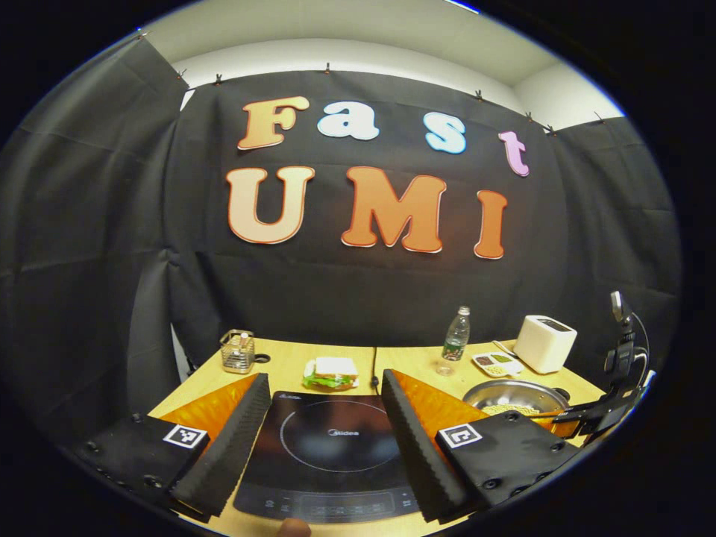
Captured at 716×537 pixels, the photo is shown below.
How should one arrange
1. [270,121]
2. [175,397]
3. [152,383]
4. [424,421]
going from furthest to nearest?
[270,121], [152,383], [175,397], [424,421]

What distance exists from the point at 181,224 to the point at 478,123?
136.9 cm

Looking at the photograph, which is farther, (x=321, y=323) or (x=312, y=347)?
(x=321, y=323)

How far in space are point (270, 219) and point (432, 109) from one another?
88.1 centimetres

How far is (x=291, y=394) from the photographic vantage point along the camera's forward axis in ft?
1.297

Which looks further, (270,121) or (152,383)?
(270,121)

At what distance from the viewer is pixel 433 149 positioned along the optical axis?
801 mm

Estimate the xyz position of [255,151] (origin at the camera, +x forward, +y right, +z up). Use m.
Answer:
(0.724, -0.359, 0.500)

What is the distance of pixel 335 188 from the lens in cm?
77.1

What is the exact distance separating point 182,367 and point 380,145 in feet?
4.135

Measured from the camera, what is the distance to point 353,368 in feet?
1.810

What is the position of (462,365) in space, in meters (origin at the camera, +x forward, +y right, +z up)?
(0.667, 0.353, -0.347)

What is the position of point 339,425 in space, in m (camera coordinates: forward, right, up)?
(0.324, -0.019, -0.302)

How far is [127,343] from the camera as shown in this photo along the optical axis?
0.437 meters

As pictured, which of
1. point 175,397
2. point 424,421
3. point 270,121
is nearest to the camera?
point 424,421

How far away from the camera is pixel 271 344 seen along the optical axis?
70.0 cm

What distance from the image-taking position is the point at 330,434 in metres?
0.298

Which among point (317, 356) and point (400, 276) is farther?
point (400, 276)

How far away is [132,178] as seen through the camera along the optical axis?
0.439 meters

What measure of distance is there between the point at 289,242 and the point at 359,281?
282 millimetres

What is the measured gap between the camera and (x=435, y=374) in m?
0.615

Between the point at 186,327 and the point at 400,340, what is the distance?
85.6 cm

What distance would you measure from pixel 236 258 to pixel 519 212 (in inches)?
47.87
